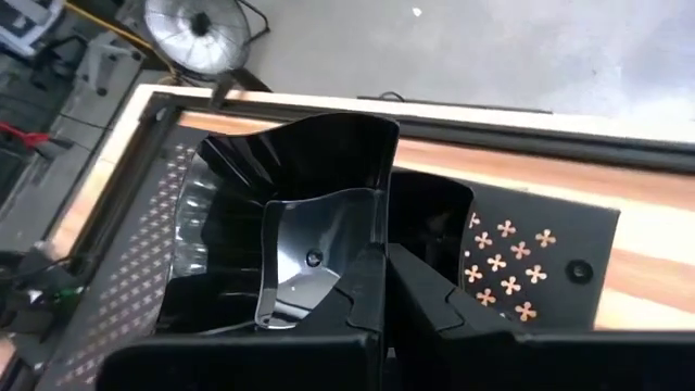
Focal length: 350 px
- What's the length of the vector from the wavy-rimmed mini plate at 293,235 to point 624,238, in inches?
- They're about 10.0 in apart.
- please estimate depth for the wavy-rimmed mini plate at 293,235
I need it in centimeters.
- 16.1 cm.
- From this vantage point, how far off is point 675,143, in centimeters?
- Estimated at 25.8 cm.
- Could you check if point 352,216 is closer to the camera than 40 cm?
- Yes.
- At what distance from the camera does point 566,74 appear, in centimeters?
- It's 120.3 cm away.
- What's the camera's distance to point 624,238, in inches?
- About 10.3 in from the camera.
